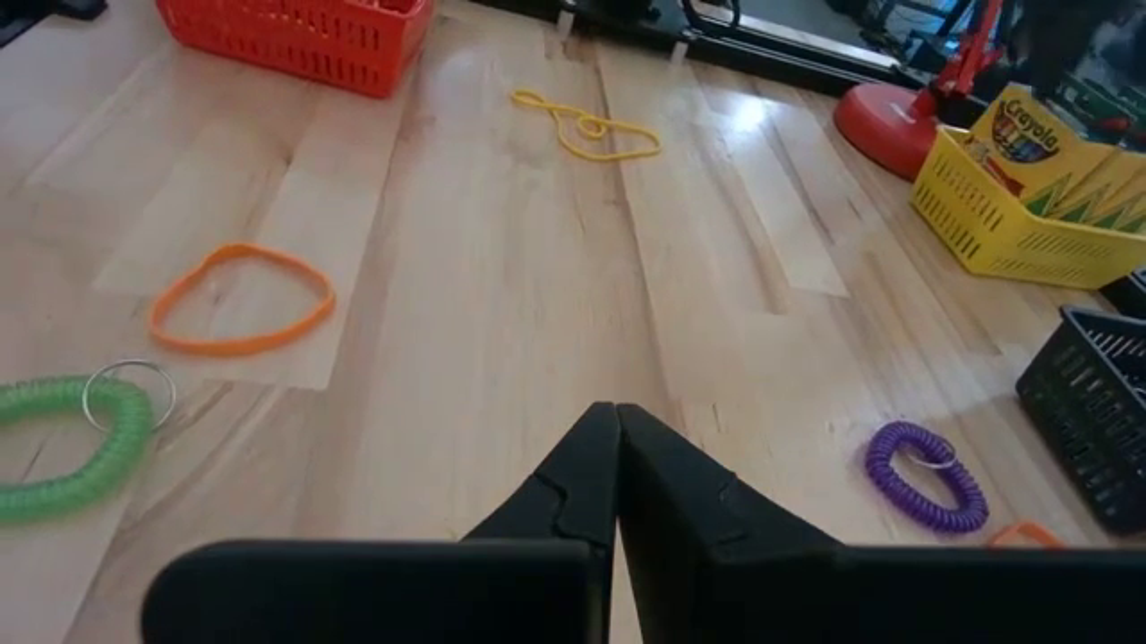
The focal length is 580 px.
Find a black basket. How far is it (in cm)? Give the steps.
Pixel: (1080, 385)
Edge pixels: (1080, 310), (1080, 492)
Span in the image = 492 - 310 = 182 px
True span ≈ 9.2 cm
Depth = focal length * true span / span in the image = 580 * 9.2 / 182 = 29.3 cm
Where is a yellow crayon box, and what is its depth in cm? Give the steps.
Pixel: (1035, 154)
Edge pixels: (990, 105), (1078, 184)
Span in the image = sqrt((1078 - 990)^2 + (184 - 105)^2) = 118 px
True span ≈ 7.6 cm
Depth = focal length * true span / span in the image = 580 * 7.6 / 118 = 37.4 cm
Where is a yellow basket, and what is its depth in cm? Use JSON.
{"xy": [1012, 244], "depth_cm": 37.3}
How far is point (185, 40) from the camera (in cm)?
33.0
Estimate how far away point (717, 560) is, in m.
0.06
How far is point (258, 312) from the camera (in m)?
0.23
